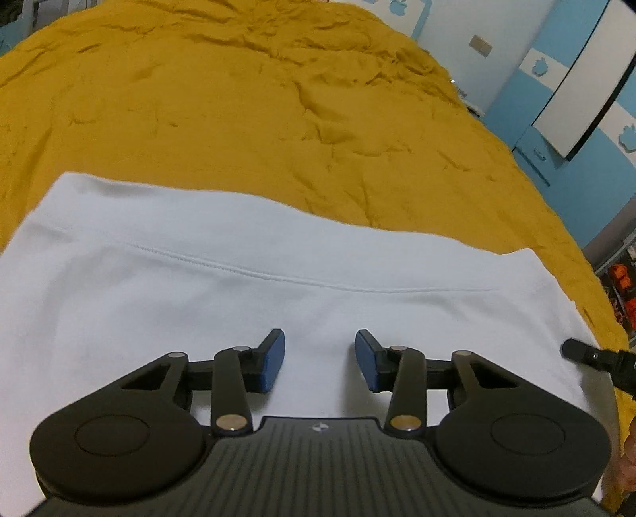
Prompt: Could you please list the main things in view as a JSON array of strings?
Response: ["bed cover", "piece of fabric", "black gripper", "cabinets", "wall"]

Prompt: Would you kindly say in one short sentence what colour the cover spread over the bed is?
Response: The bed cover is mustard yellow.

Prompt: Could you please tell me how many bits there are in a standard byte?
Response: Eight bits

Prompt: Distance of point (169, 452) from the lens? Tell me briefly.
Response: Approximately 46 mm.

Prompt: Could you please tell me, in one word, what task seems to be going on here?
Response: Folding

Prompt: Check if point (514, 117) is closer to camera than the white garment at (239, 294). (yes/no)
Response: No

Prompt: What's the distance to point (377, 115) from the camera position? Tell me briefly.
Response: I'd estimate 418 mm.

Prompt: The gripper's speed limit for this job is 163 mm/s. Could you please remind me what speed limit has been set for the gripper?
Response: The gripper's speed limit is 163 mm/s.

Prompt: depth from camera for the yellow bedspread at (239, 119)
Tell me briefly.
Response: About 285 mm.

